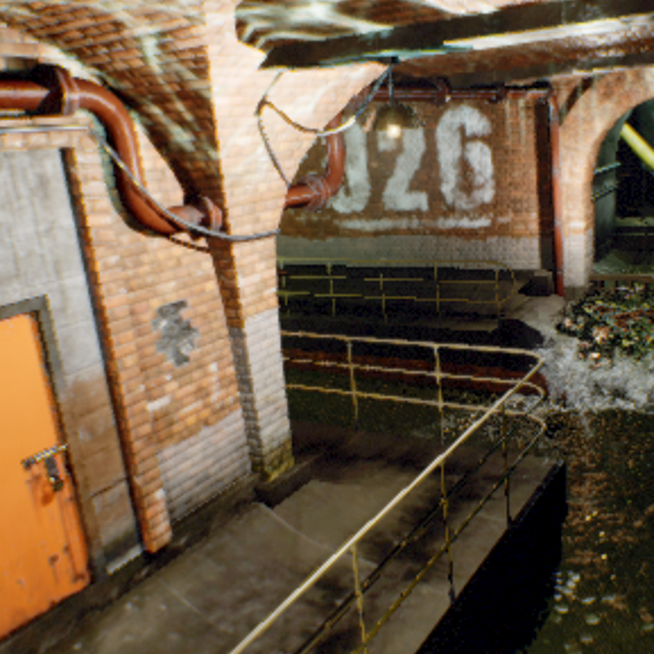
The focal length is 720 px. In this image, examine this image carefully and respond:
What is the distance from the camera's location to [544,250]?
47.8 ft

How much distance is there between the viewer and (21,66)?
5.13 metres

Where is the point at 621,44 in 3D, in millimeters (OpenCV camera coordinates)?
(3403, -3257, 7904)

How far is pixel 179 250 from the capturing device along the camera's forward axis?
633 cm

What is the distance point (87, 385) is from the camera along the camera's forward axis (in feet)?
18.3

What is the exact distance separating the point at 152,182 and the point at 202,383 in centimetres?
179

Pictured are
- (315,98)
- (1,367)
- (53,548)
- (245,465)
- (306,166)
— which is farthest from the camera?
(306,166)

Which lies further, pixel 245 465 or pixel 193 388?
pixel 245 465

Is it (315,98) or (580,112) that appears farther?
(580,112)

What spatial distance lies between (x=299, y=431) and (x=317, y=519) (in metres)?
2.85

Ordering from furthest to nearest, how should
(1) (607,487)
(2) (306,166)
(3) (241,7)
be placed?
(2) (306,166) > (1) (607,487) > (3) (241,7)

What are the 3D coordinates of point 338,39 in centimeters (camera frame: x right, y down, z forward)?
(10, -194, 489)

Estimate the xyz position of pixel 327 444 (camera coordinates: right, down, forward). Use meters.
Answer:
(0.06, 1.49, 9.33)

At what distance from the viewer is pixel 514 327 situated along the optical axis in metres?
12.9

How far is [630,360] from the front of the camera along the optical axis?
478 inches

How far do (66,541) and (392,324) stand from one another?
31.8 feet

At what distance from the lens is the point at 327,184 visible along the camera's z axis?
24.6 feet

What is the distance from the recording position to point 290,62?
516 cm

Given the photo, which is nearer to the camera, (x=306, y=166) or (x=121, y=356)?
(x=121, y=356)

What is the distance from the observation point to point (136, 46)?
4.98 m

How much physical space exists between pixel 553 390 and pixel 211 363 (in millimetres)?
8114

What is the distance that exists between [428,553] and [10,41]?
523 cm

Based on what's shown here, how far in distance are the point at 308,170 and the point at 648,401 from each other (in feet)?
31.3
